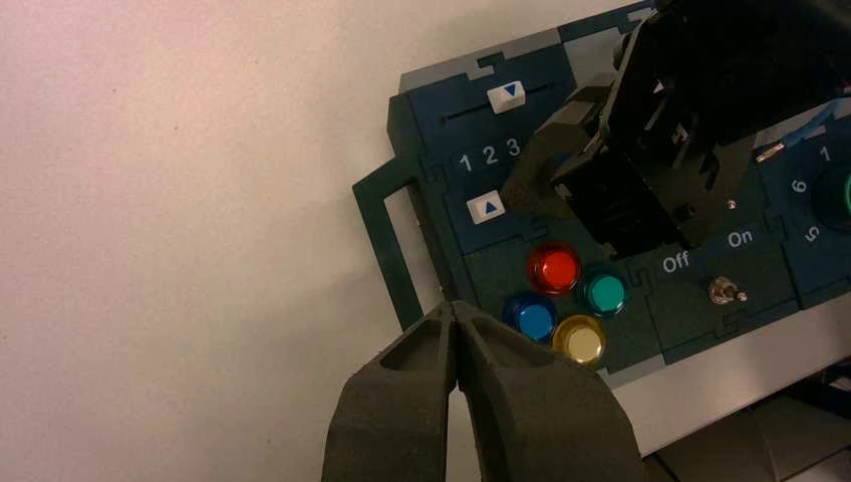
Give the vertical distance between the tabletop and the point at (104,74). 0.000m
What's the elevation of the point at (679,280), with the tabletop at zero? 0.087m
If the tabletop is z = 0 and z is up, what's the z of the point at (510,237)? 0.087m
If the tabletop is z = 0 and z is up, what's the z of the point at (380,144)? 0.000m
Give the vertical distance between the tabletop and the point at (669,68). 0.197m
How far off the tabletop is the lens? 0.337m
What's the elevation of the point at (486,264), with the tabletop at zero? 0.087m
